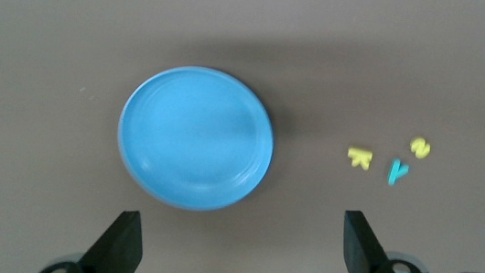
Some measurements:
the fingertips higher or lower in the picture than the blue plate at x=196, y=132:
lower
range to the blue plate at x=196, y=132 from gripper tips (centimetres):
32.2
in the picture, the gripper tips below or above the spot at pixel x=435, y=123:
below
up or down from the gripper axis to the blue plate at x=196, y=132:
down
